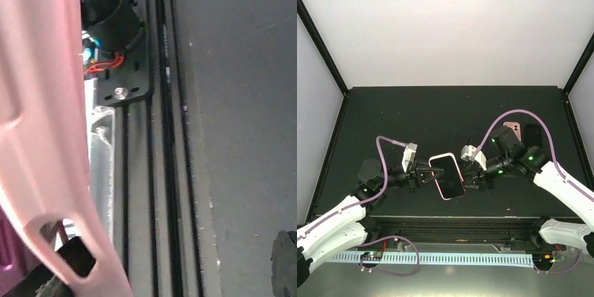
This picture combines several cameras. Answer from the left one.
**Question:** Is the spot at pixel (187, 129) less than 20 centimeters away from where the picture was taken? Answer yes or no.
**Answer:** no

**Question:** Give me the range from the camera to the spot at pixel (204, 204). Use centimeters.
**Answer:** 34.5

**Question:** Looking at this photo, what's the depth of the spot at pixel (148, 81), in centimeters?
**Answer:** 42.1

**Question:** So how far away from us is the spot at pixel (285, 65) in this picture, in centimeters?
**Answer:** 36.6

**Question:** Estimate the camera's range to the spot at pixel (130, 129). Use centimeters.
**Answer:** 41.8

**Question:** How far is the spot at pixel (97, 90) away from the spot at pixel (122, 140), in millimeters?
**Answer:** 80

